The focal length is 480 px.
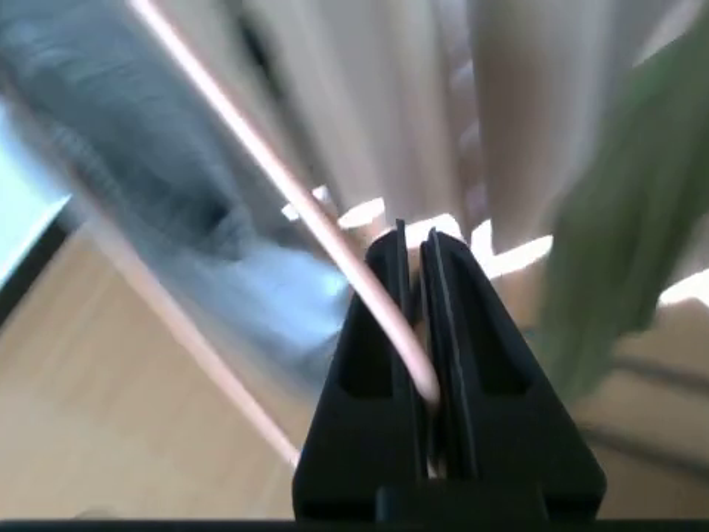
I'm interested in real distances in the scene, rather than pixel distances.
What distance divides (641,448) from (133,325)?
1.306 m

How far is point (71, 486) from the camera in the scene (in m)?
1.251

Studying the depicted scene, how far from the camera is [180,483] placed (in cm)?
117.4

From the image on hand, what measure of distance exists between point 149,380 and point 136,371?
0.055 metres

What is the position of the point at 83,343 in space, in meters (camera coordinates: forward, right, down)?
(1.446, -0.788, 0.226)

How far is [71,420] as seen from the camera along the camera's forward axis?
1341mm

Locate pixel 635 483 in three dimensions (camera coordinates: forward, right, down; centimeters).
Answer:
(85.2, 51.7, 40.1)

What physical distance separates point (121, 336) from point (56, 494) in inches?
16.53

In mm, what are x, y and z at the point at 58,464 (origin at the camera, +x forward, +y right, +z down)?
(1290, -768, 517)

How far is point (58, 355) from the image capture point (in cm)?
145.4

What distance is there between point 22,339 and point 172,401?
1.971 ft

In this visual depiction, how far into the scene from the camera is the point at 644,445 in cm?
87.4

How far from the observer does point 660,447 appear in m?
0.864

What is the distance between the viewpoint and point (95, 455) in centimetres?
127.4

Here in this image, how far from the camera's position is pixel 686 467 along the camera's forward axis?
2.753ft

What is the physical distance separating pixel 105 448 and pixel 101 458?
0.084ft

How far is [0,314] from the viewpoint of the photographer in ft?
5.164

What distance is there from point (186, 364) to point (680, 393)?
3.790ft
